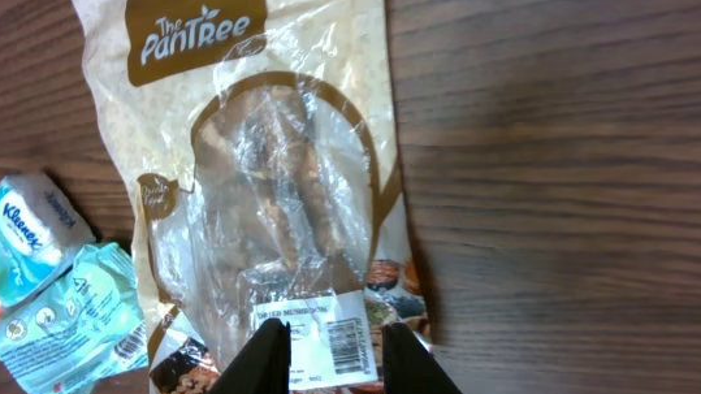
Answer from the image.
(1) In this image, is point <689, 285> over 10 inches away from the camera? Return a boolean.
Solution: False
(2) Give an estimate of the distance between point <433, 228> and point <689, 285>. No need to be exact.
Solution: 4 inches.
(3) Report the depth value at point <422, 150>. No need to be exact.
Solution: 7 inches.
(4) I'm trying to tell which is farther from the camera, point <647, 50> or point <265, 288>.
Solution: Point <265, 288>.
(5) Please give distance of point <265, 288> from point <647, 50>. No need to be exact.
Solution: 7 inches.
